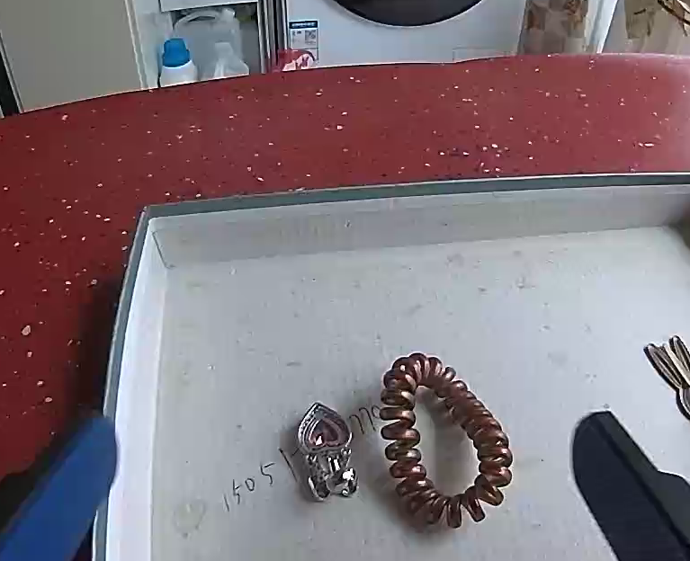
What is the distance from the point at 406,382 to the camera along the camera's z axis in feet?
0.60

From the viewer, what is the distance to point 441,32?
118.9 centimetres

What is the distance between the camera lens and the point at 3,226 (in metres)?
0.26

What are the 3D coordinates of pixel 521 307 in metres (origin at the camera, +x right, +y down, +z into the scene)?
(0.074, 0.012, 0.224)

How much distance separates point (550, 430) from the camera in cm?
18.6

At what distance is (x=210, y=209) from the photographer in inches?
8.65

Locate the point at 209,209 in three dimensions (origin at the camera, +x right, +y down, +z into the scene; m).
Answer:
(-0.055, -0.028, 0.220)

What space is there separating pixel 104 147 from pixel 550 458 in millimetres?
288

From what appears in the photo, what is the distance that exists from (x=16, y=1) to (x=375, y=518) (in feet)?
3.15

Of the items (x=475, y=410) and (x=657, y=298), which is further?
(x=657, y=298)

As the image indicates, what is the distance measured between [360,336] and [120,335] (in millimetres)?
90

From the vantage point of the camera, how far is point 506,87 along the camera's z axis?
13.99 inches

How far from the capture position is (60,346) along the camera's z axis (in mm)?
212

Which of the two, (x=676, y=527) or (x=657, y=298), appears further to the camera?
(x=657, y=298)

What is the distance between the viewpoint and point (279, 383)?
20.0 centimetres

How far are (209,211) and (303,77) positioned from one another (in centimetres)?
17.9

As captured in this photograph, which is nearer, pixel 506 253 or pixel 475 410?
pixel 475 410
